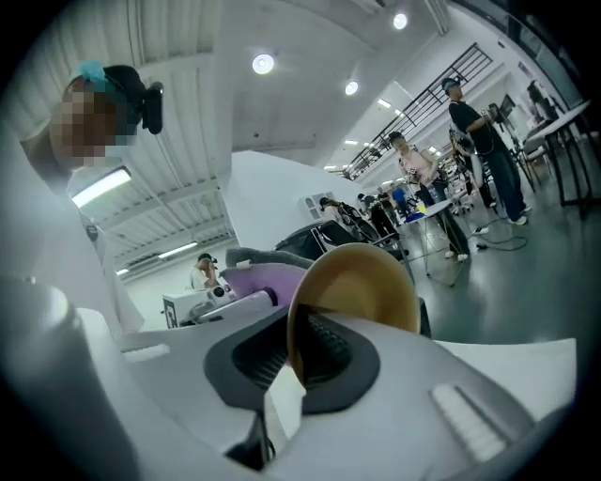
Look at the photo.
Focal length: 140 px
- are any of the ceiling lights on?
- Yes, several of the ceiling lights are lit.
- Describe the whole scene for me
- A fisheye view from a gripper shows dark ridged fingers around a tan, round-rimmed object, with purple and grey items just behind it. Beyond that is a big white industrial-style room with several people standing or working, some wearing headgear. There's a railing on an upper level and lights on the ceiling.
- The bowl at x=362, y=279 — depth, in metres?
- 0.13 m
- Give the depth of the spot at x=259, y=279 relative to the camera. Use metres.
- 0.15 m
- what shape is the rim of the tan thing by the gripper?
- Its rim is round.
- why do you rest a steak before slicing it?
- Resting lets the juices settle so less runs out when you cut it.
